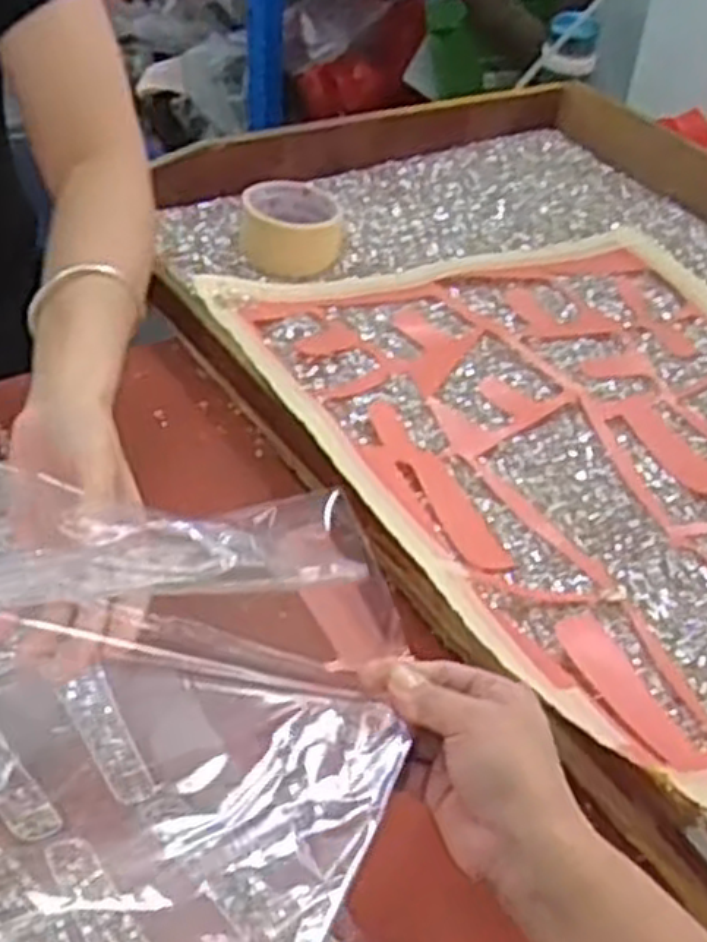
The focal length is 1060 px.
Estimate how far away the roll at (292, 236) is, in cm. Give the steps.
Endpoints: (238, 231), (346, 231)
True span ≈ 9.8 cm
Apparent span = 346 − 238 = 108 px
Distance = focal length × true span ÷ apparent span = 1060 × 9.8 ÷ 108 = 96.2 cm
